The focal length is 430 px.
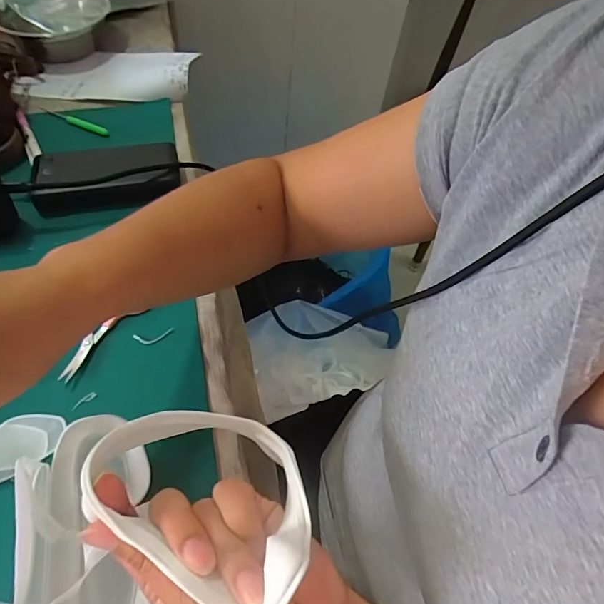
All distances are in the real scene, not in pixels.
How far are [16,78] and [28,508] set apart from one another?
1.869ft

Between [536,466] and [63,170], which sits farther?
[63,170]

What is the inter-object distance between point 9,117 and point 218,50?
0.539 meters

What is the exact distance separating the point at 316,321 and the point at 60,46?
24.80 inches

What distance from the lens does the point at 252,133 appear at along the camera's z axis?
1253 millimetres

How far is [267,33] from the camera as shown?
0.972m

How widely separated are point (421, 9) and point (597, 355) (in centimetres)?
127.6

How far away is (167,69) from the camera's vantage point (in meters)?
0.564

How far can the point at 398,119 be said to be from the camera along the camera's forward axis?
1.022 feet

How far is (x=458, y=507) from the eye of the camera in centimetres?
22.3

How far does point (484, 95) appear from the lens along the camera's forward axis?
0.248 m

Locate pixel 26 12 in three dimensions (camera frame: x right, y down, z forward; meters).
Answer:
(-0.403, -0.421, 0.599)

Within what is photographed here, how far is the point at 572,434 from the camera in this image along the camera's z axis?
0.183 metres

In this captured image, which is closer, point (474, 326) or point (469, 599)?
point (469, 599)

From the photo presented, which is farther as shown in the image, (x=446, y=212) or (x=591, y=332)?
(x=446, y=212)

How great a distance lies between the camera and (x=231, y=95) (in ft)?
3.508

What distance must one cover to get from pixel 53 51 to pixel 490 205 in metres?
0.646

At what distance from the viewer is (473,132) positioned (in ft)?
0.832

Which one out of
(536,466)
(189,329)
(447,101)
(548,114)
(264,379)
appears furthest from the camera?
(264,379)

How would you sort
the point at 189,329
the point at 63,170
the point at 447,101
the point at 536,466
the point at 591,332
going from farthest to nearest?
1. the point at 63,170
2. the point at 189,329
3. the point at 447,101
4. the point at 536,466
5. the point at 591,332

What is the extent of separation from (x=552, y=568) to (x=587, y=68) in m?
0.222

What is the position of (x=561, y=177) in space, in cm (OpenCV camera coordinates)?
(12.6, -6.1, 22.7)

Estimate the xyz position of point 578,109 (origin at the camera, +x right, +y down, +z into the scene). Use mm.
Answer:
(129, -91, 218)
